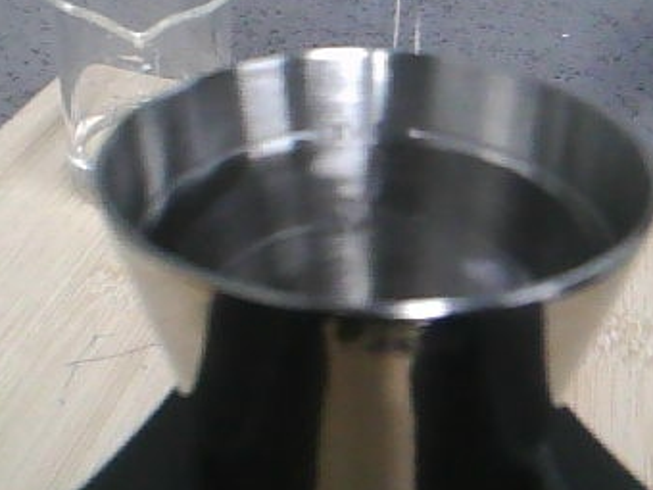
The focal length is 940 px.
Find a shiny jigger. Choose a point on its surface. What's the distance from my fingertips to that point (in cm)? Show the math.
Where the fingertips would meet: pixel (360, 401), depth ~ 11.6 cm
Shiny jigger: pixel (377, 243), depth ~ 10.2 cm
Ahead = object depth - fingertip depth = 10.2 - 11.6 = -1.4 cm
Right of the fingertips ~ 0.2 cm
Down from the fingertips ~ -2.1 cm
Distance = sqrt(ahead**2 + right**2 + down**2) = sqrt((-1.4)**2 + 0.2**2 + (-2.1)**2) = 2.5 cm
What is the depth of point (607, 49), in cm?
41.2
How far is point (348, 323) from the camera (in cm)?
6.0
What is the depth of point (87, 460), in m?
0.19
